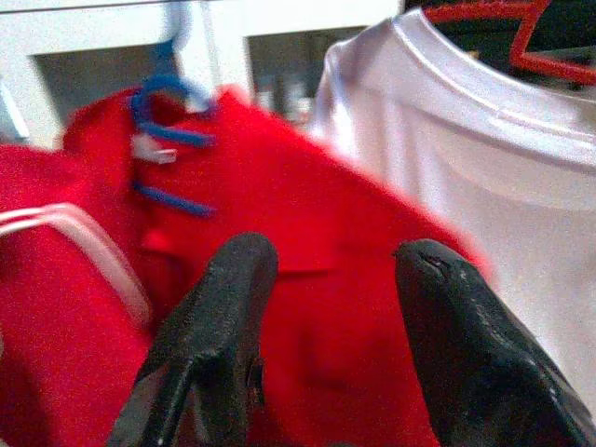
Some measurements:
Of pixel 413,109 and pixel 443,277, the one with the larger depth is pixel 413,109.
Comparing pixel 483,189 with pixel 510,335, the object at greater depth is pixel 483,189.
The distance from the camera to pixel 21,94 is 0.636 m.
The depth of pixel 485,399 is 0.061 m.
